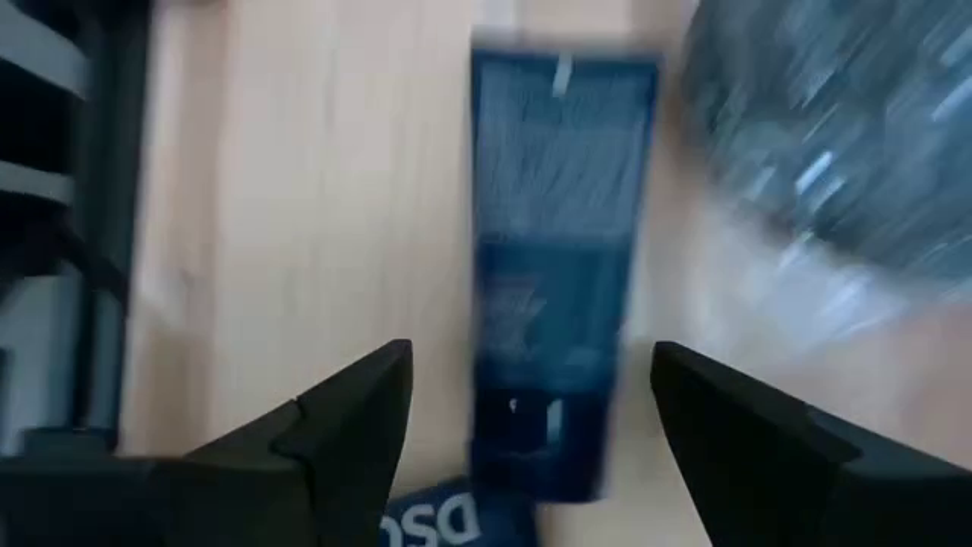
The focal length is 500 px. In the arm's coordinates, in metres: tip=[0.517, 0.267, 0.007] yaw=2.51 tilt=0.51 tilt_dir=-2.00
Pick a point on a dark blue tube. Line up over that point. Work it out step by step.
Dark blue tube: at (561, 274)
Spot straight below the gripper: (534, 360)
Gap right in the image ≈ 0.006 m
Gap up in the image ≈ 0.018 m
Image right, in the arm's axes = (cos(yaw), sin(yaw)) = (cos(2.51), sin(2.51)) = (-0.807, 0.590)
Image up, in the arm's axes = (-sin(yaw), cos(yaw)) = (-0.590, -0.807)
Move = gap right · image right + gap up · image up = 0.006 · (-0.807, 0.590) + 0.018 · (-0.590, -0.807) = (-0.015, -0.011) m
Target = tip + move = (0.517, 0.267) + (-0.015, -0.011) = (0.502, 0.256) m
Length of the move = √((-0.015)² + (-0.011)²) = 0.019 m
Lined up to begin with (within 0.02 m)? 0.019 < 0.02, so yes
